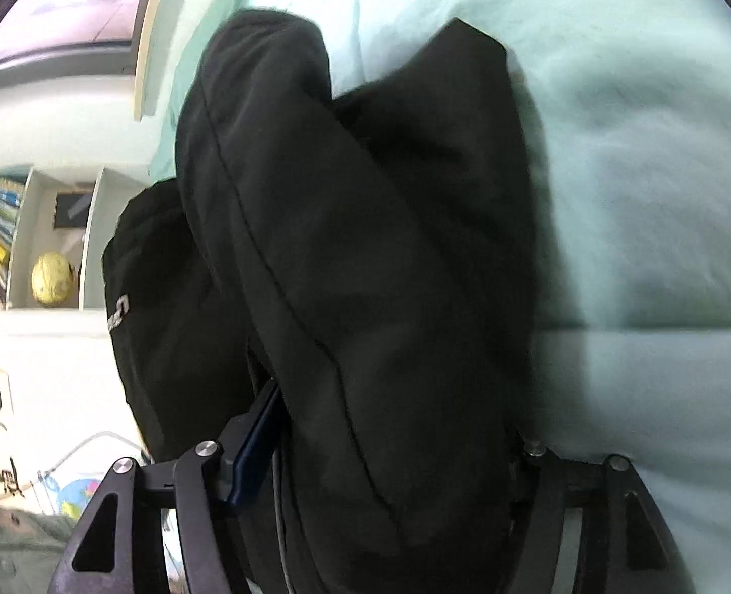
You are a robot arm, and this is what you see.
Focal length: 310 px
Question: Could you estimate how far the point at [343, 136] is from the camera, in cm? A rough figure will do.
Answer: roughly 8 cm

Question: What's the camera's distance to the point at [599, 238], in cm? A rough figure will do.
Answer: roughly 6 cm

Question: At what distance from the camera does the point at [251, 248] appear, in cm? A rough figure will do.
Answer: roughly 9 cm

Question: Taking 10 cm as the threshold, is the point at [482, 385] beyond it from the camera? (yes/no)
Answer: no

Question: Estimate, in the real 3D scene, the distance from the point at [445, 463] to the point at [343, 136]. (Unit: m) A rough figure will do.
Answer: roughly 0.09 m

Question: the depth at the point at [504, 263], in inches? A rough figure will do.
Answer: roughly 3 in

